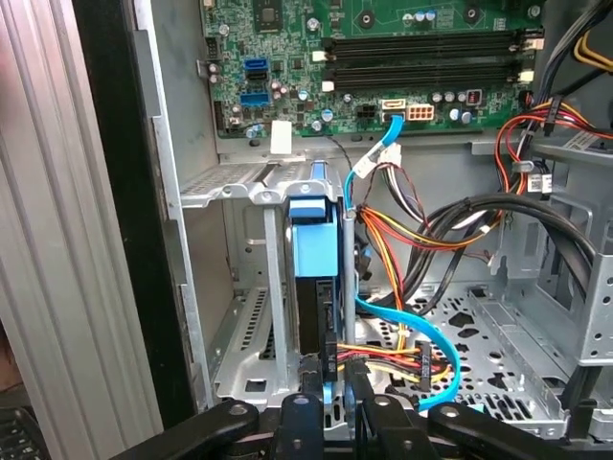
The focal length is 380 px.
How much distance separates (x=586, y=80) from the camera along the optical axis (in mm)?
292

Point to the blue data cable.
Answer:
(421,331)

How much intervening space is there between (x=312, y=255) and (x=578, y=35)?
0.815 feet

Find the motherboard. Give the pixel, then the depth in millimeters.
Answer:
(383,58), 280 millimeters

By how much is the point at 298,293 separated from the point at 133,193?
0.09m

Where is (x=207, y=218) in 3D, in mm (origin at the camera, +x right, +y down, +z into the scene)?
(-77, -12, 294)

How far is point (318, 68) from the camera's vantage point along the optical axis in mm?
289

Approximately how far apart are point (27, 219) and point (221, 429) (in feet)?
1.19

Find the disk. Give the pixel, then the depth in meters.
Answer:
[315, 287], 0.197 meters

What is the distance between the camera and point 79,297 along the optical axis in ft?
1.25

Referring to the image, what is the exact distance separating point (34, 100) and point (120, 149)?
0.788 ft

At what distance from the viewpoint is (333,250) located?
185 millimetres

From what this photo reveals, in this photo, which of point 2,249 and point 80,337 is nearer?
point 2,249

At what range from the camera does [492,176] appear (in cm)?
32.5

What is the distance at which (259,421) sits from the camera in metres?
0.10

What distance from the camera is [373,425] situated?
9.7 centimetres

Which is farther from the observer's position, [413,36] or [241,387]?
[413,36]

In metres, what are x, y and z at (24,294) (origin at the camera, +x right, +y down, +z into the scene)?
(-0.288, 0.061, 0.382)

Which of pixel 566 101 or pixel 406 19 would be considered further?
pixel 566 101

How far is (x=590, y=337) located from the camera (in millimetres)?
189
